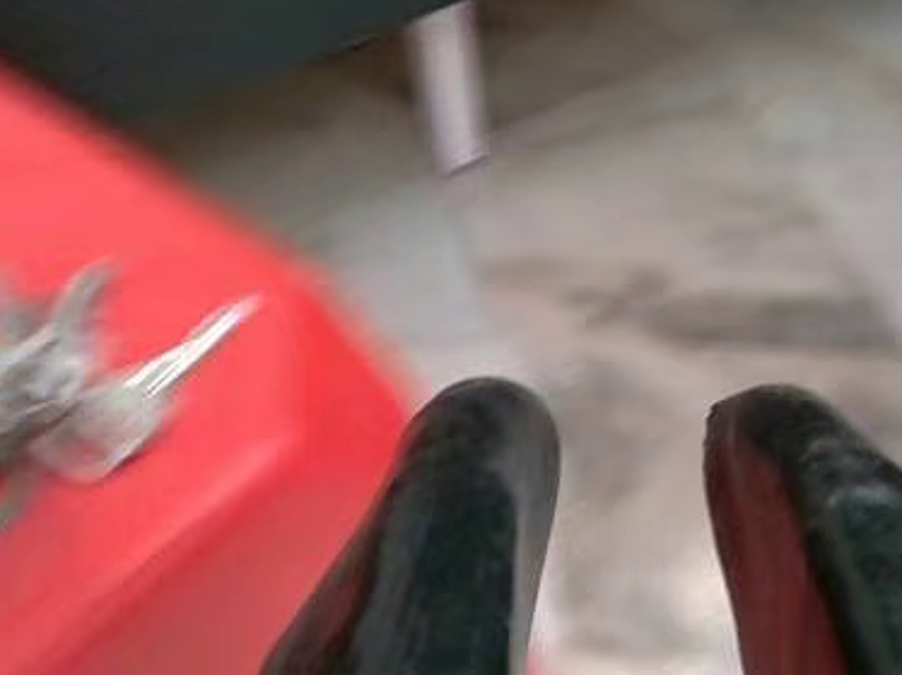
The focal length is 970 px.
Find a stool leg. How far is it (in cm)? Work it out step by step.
Location: (444, 37)
Edges: (421, 92), (481, 84)
Size in pixels = sqrt((481 - 421)^2 + (92 - 84)^2) = 61 px
True size ≈ 5.3 cm
Depth = focal length * true size / size in pixels = 970 * 5.3 / 61 = 84.3 cm
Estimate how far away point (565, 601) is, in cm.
66.4
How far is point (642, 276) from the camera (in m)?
0.84
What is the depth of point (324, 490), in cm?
21.7
